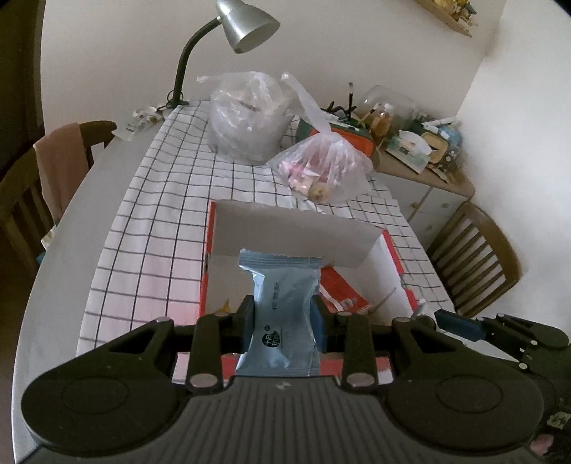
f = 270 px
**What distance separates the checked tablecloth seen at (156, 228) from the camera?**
roughly 41.7 cm

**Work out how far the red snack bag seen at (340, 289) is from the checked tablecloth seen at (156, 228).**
roughly 31.6 cm

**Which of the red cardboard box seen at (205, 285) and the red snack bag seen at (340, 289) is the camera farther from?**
the red snack bag

